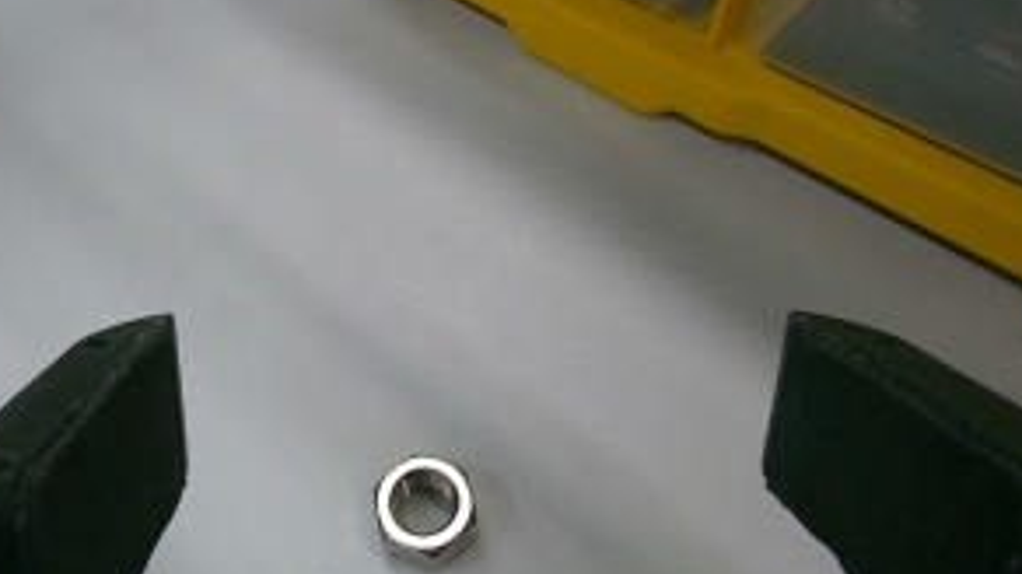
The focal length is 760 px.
Is the breadth of the large silver nut at pixel [421, 474] smaller than 0.9 centimetres? Write 1 for yes and 0 for no. 0
